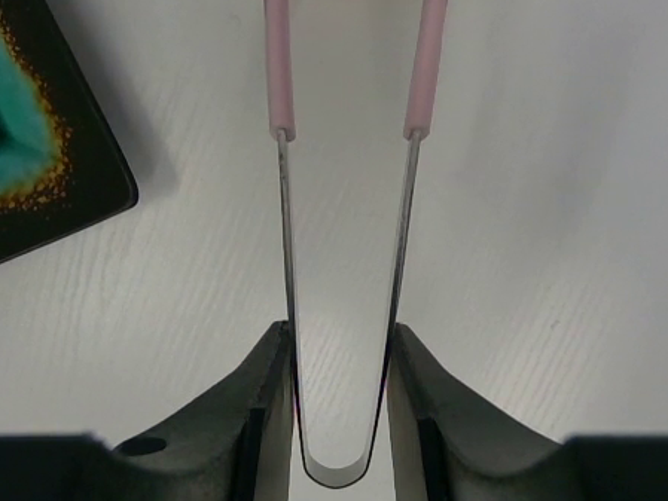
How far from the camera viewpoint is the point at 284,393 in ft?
0.357

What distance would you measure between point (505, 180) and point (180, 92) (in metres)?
0.136

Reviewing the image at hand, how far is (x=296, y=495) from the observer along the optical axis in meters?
0.272

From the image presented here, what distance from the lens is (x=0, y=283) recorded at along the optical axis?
251 millimetres

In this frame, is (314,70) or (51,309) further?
(51,309)

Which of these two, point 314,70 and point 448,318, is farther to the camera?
point 448,318

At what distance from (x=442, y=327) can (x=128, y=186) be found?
141 millimetres

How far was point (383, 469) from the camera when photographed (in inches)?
10.56

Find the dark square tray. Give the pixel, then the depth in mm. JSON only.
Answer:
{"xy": [90, 180], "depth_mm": 221}

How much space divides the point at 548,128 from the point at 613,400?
127 millimetres

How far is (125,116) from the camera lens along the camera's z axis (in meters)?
0.236

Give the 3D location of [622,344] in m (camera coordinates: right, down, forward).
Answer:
(0.128, 0.042, 0.254)

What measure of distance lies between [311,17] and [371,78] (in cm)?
3.3

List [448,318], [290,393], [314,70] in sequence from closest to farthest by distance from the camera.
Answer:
[290,393] < [314,70] < [448,318]

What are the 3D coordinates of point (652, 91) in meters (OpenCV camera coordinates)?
(0.128, -0.064, 0.231)

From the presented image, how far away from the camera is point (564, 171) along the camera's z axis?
23.9cm

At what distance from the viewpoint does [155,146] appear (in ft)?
0.783

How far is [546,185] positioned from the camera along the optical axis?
0.787 ft
